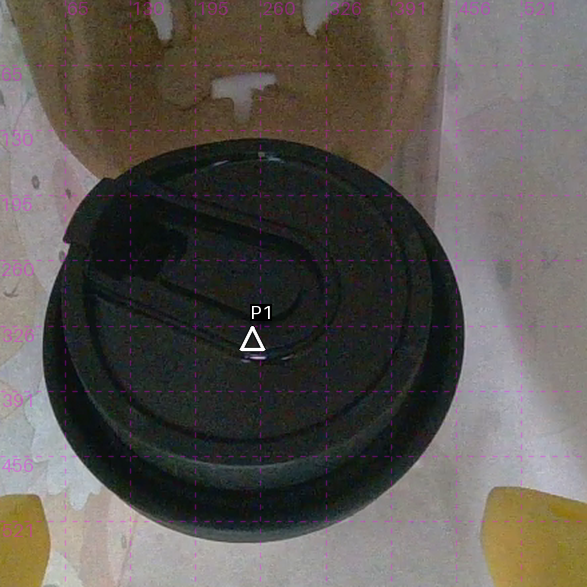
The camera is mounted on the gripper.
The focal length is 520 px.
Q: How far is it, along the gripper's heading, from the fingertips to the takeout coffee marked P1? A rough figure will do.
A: That'd be 2 cm.
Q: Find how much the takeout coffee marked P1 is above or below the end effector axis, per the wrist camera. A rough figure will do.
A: Nudge it 3 cm up.
